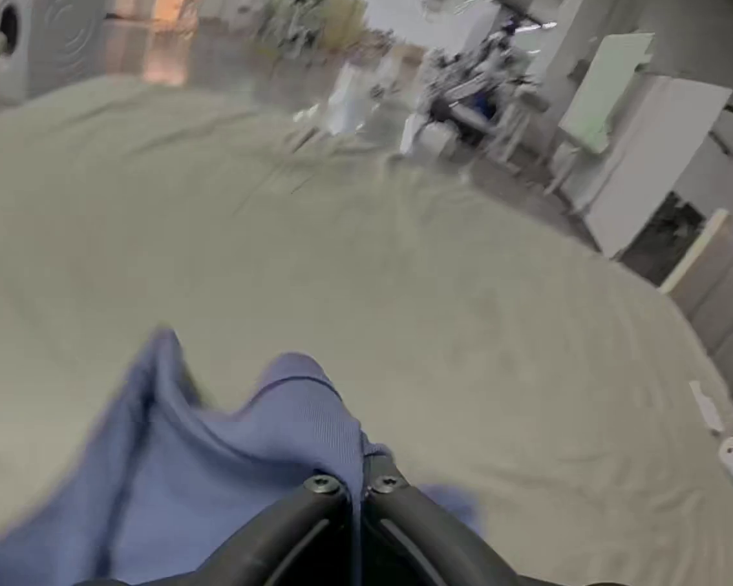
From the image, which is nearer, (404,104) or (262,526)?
(262,526)

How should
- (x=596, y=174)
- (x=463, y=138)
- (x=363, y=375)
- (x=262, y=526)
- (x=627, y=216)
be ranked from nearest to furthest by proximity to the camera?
1. (x=262, y=526)
2. (x=363, y=375)
3. (x=627, y=216)
4. (x=596, y=174)
5. (x=463, y=138)

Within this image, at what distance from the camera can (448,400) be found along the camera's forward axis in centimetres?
37.2

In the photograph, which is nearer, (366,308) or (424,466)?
(424,466)

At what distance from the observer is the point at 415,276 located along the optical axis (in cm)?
52.2

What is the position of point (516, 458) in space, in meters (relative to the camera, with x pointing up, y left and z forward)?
(-0.175, -0.161, 0.346)

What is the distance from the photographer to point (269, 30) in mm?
5004

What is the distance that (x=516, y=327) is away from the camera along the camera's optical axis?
53.1 centimetres

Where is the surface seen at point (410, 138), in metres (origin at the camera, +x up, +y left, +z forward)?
(1.476, -0.428, 3.313)

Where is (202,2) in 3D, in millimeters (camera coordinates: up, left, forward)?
(5192, 2849, 4763)

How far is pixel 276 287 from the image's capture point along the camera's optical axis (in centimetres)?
39.6

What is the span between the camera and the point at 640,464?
16.20 inches

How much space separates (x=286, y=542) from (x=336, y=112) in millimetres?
3598

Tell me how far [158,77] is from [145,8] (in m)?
4.430

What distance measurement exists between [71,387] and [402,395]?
29.8cm

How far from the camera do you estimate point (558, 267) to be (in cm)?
81.1

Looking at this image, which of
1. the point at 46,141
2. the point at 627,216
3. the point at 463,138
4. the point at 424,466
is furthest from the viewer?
the point at 463,138

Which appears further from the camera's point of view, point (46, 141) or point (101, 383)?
point (46, 141)

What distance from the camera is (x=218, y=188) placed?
49.9 cm

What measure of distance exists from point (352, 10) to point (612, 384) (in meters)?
7.190

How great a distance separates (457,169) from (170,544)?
321.5 centimetres

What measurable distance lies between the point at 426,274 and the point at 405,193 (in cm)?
27.7

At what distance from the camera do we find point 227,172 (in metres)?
0.544
